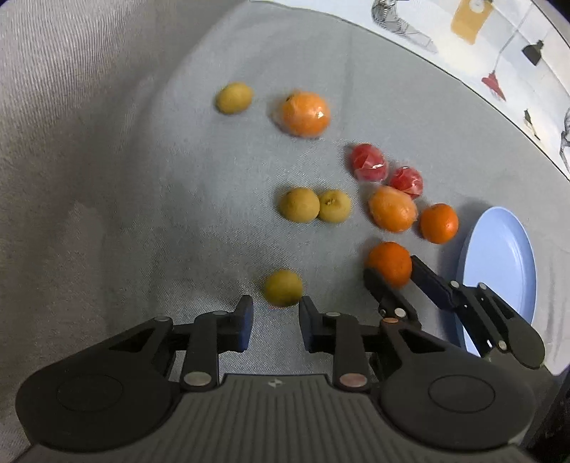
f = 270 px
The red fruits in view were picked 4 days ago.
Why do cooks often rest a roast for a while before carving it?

Resting lets the juices settle back into the meat so that fewer run out when it is cut.

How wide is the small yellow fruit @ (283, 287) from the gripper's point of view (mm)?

29

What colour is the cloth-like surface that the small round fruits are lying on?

Grey

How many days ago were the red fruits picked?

The red fruits were picked 4 days ago.

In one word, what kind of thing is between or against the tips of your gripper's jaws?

Fruit

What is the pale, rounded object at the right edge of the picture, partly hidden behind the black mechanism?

A white bowl or dish

